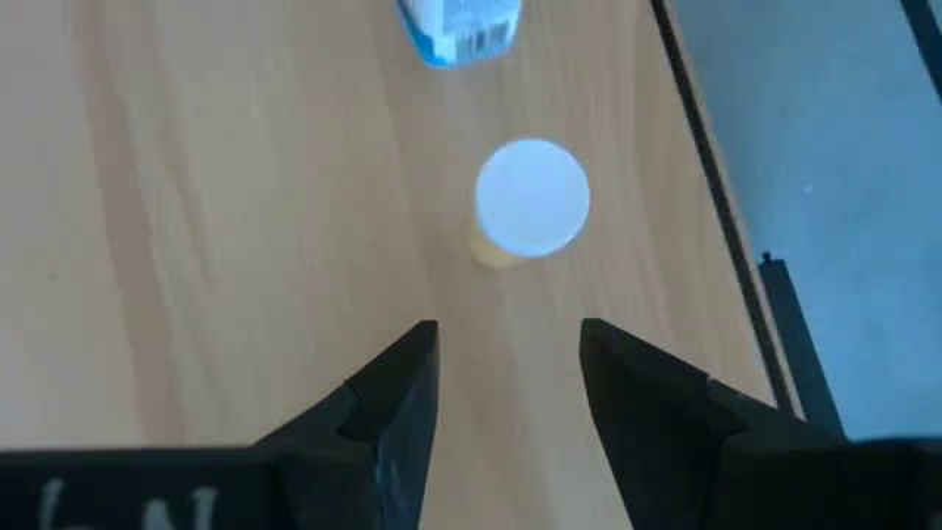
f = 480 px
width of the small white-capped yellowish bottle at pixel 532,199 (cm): 2.6
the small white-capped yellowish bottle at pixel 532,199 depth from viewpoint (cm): 10.4
